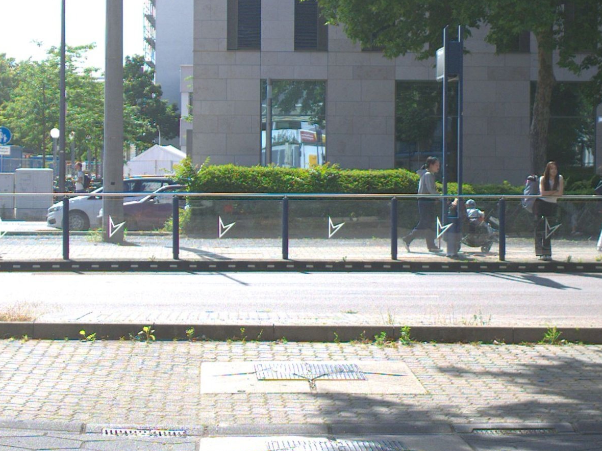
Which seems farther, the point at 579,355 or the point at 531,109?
the point at 531,109

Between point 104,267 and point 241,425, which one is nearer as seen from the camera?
point 241,425

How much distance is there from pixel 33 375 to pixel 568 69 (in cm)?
4220

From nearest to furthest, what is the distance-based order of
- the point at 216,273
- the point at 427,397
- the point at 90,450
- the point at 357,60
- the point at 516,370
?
the point at 90,450 < the point at 427,397 < the point at 516,370 < the point at 216,273 < the point at 357,60

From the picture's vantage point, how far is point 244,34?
6501cm

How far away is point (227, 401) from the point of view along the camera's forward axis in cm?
1178

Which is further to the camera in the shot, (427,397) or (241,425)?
(427,397)

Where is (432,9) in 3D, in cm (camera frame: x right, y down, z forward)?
(414, -676, 5505)

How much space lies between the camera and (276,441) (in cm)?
1055

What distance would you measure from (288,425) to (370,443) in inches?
30.3

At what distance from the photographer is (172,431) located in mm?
10653

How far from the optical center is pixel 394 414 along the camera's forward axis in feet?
37.4

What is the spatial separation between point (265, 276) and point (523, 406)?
15762 millimetres

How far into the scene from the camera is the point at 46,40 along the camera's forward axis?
254ft

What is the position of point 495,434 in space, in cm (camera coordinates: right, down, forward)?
(119, 127, 1074)

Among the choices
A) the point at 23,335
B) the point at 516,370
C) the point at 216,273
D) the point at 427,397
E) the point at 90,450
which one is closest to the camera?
the point at 90,450

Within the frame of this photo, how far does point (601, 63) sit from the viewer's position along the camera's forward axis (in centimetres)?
5466

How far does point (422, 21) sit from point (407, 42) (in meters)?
0.79

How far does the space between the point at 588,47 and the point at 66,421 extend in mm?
46638

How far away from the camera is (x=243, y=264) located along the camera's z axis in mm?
28060

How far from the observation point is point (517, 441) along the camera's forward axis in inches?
422

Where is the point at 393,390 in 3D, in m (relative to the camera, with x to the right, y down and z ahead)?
(0.64, 1.14, 12.23)

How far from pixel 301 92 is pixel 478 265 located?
37.4 meters
